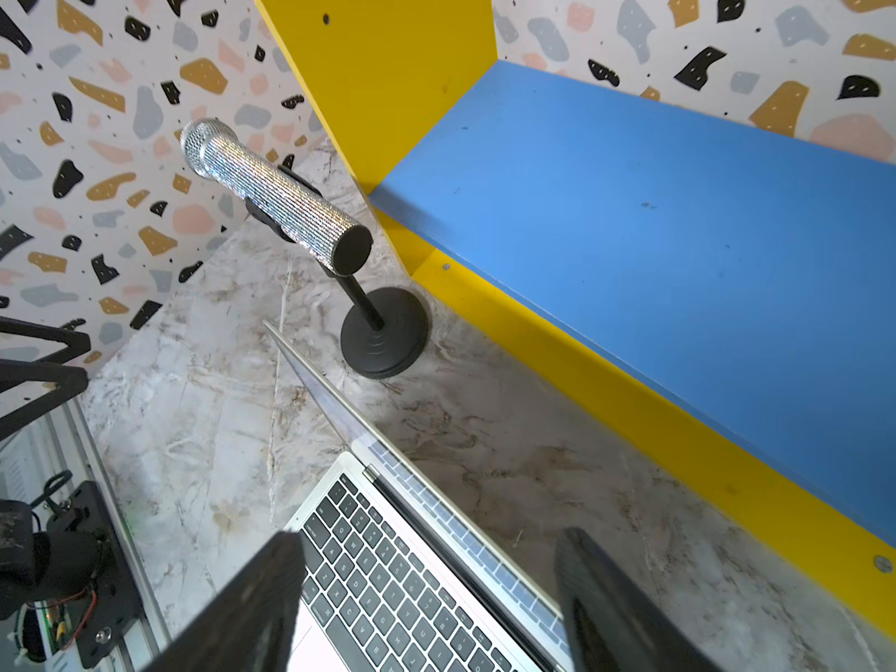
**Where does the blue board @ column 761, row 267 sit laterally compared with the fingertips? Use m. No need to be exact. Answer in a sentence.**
Centering the tool tip on the blue board @ column 761, row 267 calls for a sideways translation of 0.20 metres to the right.

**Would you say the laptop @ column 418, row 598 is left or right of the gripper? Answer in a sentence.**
To bring the tool in line with the laptop @ column 418, row 598, nudge it left.

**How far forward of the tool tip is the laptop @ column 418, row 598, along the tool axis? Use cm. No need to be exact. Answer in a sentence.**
The remaining forward travel before the fingers are even with the laptop @ column 418, row 598 is 14 centimetres.

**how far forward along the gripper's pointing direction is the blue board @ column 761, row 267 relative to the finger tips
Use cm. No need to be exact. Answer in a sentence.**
The fingertips would come level with the blue board @ column 761, row 267 after a forward move of 17 centimetres.

